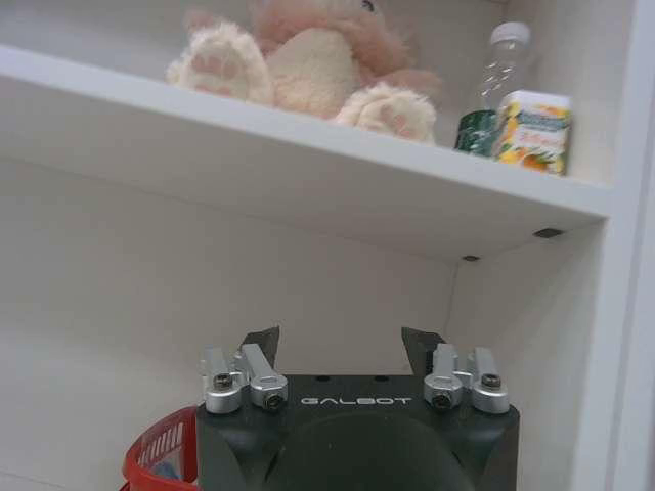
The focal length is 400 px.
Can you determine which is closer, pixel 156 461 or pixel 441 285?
pixel 156 461

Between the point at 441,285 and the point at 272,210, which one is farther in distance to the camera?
the point at 441,285

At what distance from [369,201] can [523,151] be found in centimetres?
11.0

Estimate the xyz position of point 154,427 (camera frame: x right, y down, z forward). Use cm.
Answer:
(-13.9, 14.8, 32.7)

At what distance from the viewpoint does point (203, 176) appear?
13.27 inches

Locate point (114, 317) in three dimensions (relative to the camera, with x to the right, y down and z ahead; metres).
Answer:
(-0.232, 0.077, 0.443)

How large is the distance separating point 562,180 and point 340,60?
231mm

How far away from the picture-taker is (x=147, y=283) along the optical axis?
17.68 inches

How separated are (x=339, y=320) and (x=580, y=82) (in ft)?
1.01

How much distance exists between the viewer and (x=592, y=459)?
202 mm

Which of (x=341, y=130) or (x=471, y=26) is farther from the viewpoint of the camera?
(x=471, y=26)

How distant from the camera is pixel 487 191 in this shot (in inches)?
8.90

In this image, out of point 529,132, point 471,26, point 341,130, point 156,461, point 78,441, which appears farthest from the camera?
point 471,26

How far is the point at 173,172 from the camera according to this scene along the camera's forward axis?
34.9cm

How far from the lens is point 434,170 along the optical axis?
0.728 feet

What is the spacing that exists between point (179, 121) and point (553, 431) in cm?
27.7

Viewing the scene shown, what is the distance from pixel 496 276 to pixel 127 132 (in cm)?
31.2

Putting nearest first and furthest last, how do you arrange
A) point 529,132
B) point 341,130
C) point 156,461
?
point 341,130 < point 529,132 < point 156,461

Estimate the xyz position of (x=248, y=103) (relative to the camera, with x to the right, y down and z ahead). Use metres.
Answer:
(-0.042, -0.082, 0.225)

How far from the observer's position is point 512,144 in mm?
276

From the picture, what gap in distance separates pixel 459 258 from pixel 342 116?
0.22 meters

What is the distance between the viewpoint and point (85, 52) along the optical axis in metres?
0.49

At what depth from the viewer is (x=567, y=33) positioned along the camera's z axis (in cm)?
32.2
